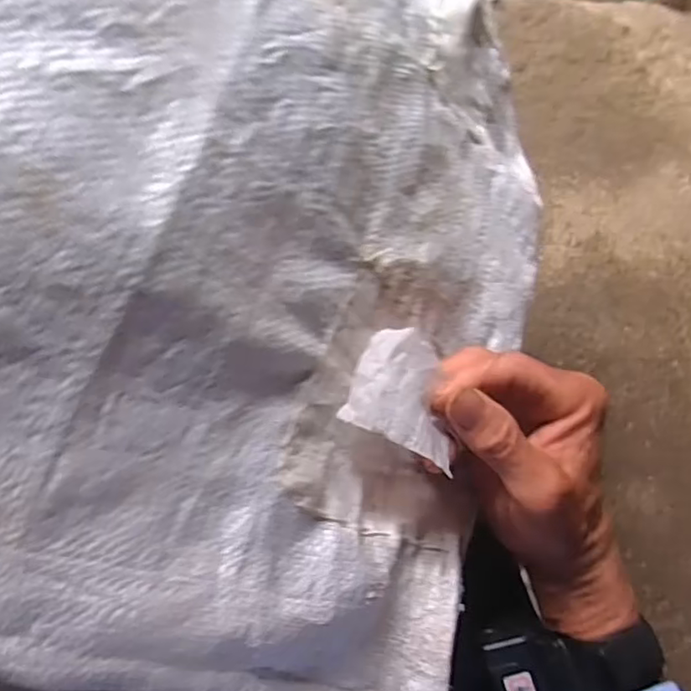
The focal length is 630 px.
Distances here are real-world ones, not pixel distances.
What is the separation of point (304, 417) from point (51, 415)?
10.0 cm

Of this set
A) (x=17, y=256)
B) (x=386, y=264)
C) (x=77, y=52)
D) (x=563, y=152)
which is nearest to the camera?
(x=17, y=256)

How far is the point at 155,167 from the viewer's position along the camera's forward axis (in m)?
0.221

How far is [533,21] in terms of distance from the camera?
34.73 inches

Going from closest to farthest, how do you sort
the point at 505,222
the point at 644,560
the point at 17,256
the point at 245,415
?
the point at 17,256, the point at 245,415, the point at 505,222, the point at 644,560

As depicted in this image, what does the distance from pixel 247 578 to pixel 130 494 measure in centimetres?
5.7

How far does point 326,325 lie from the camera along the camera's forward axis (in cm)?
27.9

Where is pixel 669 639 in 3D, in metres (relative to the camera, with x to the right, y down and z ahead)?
(0.384, 0.348, 0.694)

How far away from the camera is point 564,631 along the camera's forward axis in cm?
32.2

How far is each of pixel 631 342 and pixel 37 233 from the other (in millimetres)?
739

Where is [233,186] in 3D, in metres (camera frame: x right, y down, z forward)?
(-0.041, -0.057, 0.241)

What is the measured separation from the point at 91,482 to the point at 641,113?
88.2cm

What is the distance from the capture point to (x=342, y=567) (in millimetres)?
267

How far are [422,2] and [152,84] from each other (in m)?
0.223

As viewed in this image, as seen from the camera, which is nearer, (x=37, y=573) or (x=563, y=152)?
(x=37, y=573)

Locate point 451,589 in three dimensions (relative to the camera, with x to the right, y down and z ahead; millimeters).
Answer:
(53, 123, 302)

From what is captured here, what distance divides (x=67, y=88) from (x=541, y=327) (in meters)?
0.674

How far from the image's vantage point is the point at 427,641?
29.2cm

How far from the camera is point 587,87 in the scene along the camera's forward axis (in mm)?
874

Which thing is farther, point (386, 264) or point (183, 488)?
point (386, 264)

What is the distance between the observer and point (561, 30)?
0.881 m

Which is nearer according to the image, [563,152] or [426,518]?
[426,518]

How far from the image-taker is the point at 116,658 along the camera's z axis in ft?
0.673
